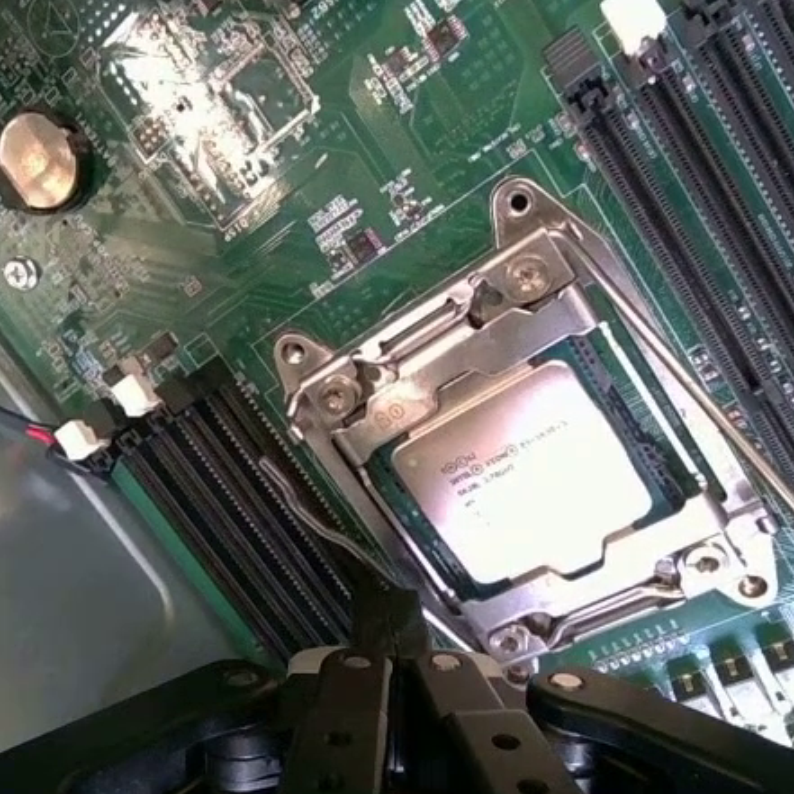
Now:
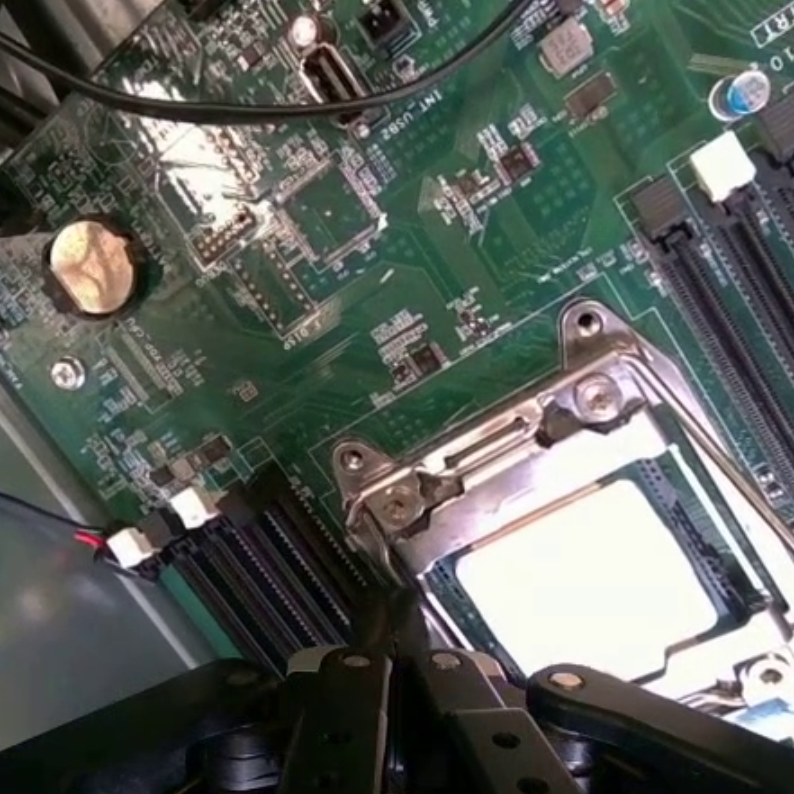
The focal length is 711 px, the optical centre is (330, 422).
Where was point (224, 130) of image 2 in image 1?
[160, 16]
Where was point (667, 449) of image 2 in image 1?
[597, 326]
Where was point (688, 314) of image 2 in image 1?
[617, 187]
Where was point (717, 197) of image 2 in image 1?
[629, 49]
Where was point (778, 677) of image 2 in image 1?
[715, 566]
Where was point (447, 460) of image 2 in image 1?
[382, 345]
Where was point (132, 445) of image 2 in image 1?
[84, 346]
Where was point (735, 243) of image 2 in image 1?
[658, 108]
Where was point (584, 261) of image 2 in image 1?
[513, 138]
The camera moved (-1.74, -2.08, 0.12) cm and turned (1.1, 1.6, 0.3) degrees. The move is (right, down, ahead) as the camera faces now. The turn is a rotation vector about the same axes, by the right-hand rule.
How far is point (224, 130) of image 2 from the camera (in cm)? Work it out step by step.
In image 1: (160, 16)
Lens distortion: small
Corrected for the turn = (160, 16) rotated by (-1.1, -1.6, -0.3) degrees = (139, 32)
Shift in y = 32 - 130 = -98 px
Pixels from centre = 32 - 422 = -390 px
Depth = (focal length * move down - pixels from centre * move ahead) / shift = (711 * (-2.08) - (-390) * 0.12) / (-98) = (-1478.88 - (-46.8)) / (-98) = -1432.08 / (-98) = 14.6 cm
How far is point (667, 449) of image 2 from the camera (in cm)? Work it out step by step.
In image 1: (597, 326)
Lens distortion: small
Corrected for the turn = (597, 326) rotated by (-1.1, -1.6, -0.3) degrees = (574, 339)
Shift in y = 339 - 449 = -110 px
Pixels from centre = 339 - 422 = -83 px
Depth = (focal length * move down - pixels from centre * move ahead) / shift = (711 * (-2.08) - (-83) * 0.12) / (-110) = (-1478.88 - (-9.96)) / (-110) = -1468.92 / (-110) = 13.4 cm
